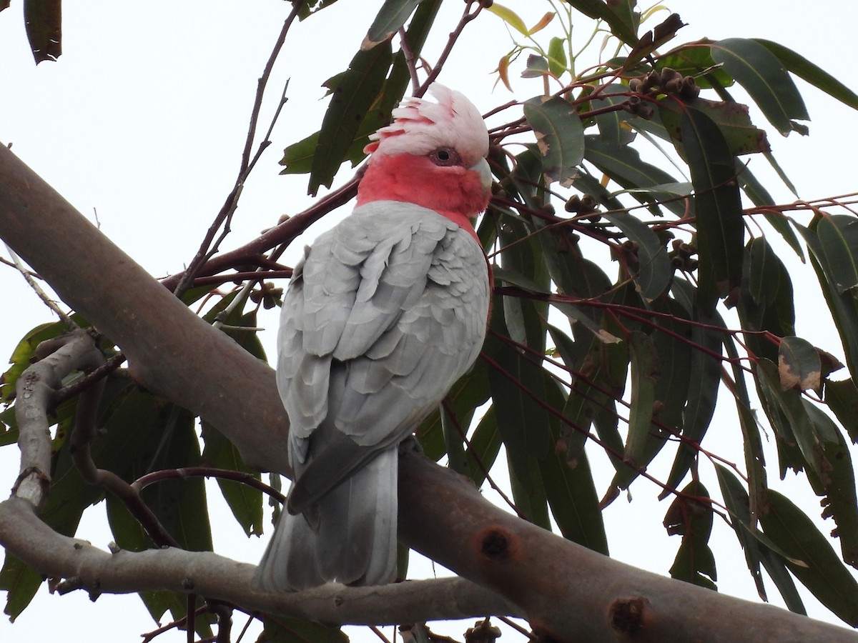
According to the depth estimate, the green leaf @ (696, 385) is 86 cm from the camera.
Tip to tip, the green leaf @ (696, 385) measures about 14 cm.
